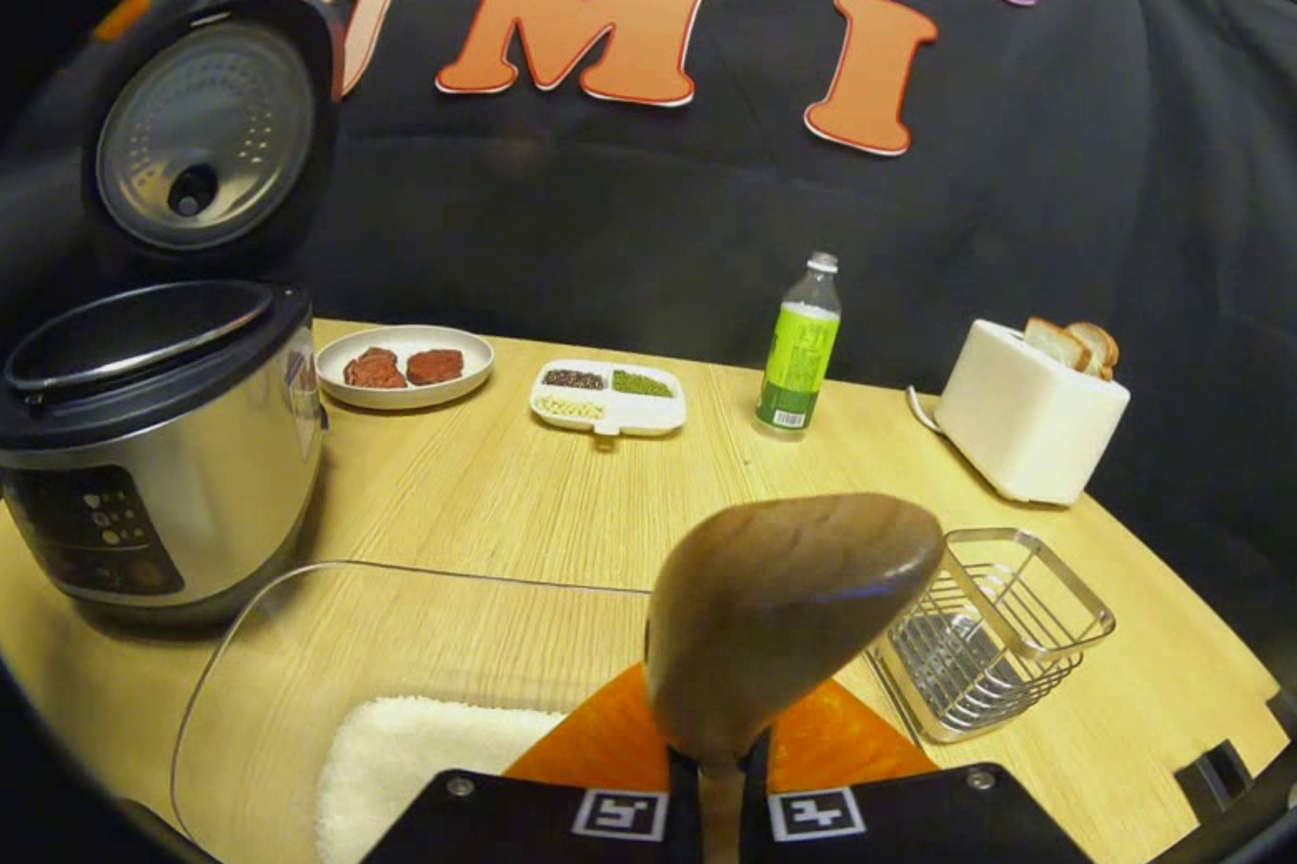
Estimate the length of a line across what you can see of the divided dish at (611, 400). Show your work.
Physical size: about 16.3 cm
Edges: (532, 390), (686, 409)
Apparent size = sqrt((686 - 532)^2 + (409 - 390)^2) = 155 px
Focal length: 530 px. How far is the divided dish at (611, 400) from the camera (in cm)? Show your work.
Depth = focal length * physical size / apparent size = 530 * 16.3 / 155 = 55.7 cm
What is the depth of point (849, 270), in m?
0.740
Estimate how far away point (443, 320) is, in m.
0.703
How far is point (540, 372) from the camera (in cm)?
56.7
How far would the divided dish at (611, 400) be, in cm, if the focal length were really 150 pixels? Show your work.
Depth = focal length * physical size / apparent size = 150 * 16.3 / 155 = 15.8 cm
